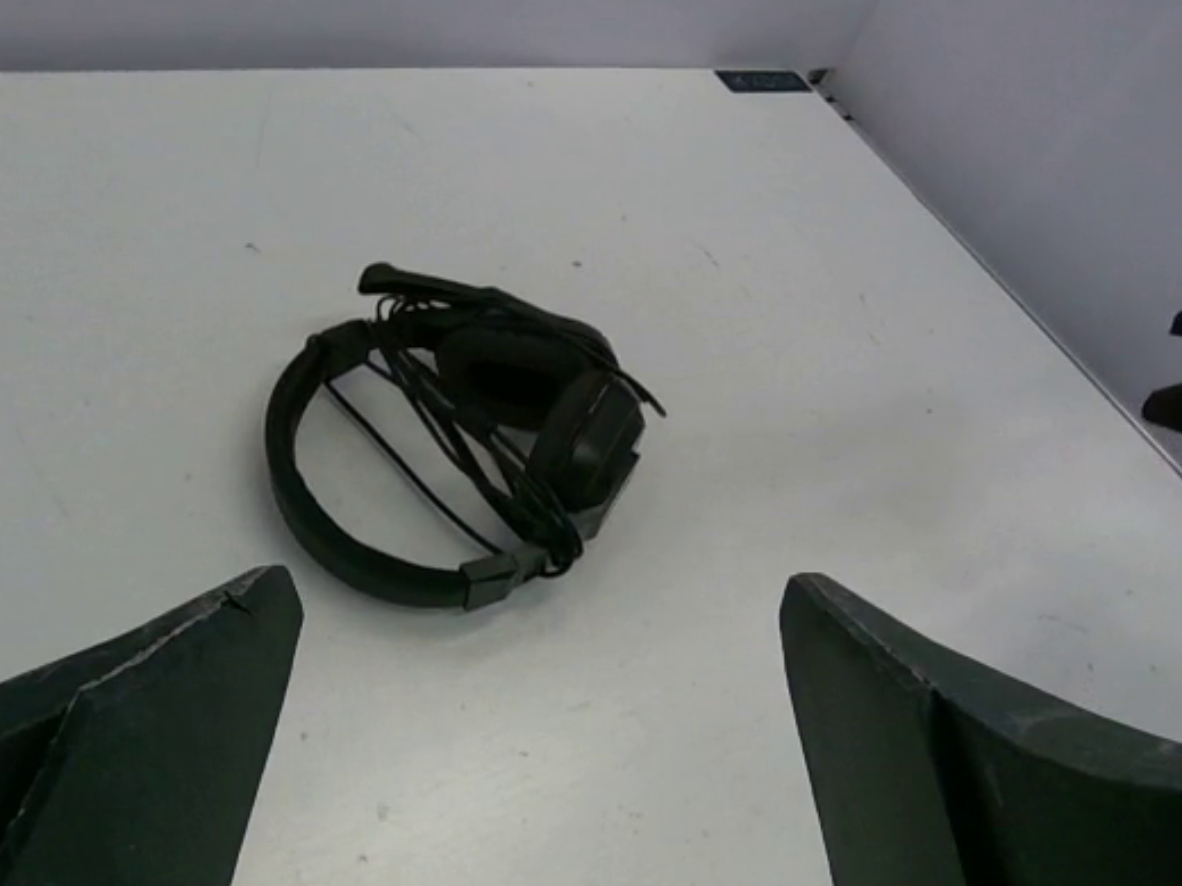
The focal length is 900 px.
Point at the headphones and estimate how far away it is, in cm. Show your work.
Position in the image: (451, 462)
Edges: (299, 357), (598, 530)
Apparent size = sqrt((598 - 299)^2 + (530 - 357)^2) = 345 px
True size: about 16.8 cm
Depth = focal length * true size / apparent size = 900 * 16.8 / 345 = 43.8 cm
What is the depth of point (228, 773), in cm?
12.4
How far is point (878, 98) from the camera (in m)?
0.882
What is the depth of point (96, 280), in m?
0.466
